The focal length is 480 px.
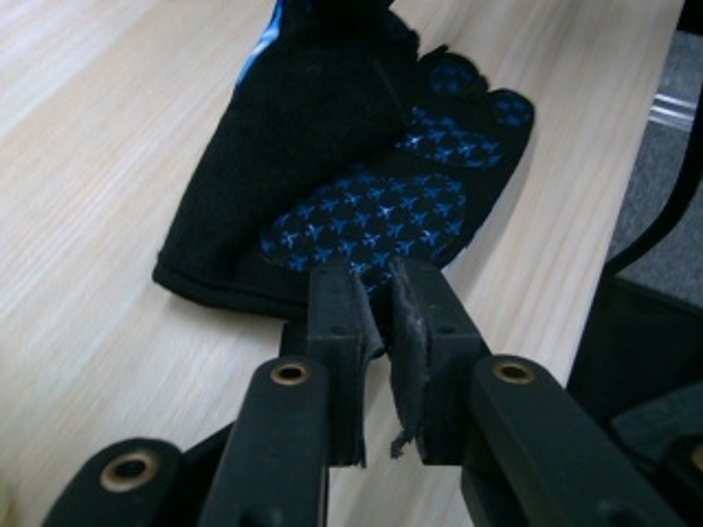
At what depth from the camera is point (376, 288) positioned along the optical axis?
0.104 m

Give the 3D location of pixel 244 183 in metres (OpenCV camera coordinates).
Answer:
(-0.025, -0.019, 0.112)

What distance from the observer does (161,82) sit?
0.170 m

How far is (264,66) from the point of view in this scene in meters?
0.131

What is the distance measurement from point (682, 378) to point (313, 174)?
0.199 m

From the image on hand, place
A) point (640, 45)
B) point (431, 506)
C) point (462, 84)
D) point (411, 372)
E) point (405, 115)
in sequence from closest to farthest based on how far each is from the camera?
point (411, 372)
point (431, 506)
point (405, 115)
point (462, 84)
point (640, 45)

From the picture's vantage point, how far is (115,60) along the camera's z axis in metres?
0.176

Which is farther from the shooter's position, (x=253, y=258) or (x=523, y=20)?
(x=523, y=20)

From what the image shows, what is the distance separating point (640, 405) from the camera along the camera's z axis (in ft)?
0.695

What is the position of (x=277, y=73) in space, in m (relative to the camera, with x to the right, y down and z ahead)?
(-0.020, -0.053, 0.131)

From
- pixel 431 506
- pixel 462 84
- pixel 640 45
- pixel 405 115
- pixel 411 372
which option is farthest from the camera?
pixel 640 45

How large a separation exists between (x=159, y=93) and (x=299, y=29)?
0.060 meters

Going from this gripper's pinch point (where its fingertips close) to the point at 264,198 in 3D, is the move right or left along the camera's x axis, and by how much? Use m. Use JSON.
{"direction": "left", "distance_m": 0.026}

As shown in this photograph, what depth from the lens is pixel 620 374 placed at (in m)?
0.225

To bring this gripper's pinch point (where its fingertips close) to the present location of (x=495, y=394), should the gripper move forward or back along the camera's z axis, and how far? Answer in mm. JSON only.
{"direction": "back", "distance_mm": 51}

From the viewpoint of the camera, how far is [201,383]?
118 millimetres

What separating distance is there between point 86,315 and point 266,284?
0.193 ft

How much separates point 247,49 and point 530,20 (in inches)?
4.36

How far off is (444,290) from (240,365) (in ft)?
0.201

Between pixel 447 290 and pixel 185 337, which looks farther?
pixel 185 337

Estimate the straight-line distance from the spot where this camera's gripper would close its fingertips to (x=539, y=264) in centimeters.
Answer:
5.3

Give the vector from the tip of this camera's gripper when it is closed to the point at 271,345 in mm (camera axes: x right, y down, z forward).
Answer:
(-26, 14, 8)

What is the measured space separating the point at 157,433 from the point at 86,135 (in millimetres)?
105

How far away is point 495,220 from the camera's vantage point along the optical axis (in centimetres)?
14.3

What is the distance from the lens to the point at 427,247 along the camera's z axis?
112mm

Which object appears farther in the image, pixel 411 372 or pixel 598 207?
pixel 598 207

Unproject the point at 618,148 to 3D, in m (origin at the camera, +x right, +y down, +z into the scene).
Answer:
(0.086, -0.037, 0.157)
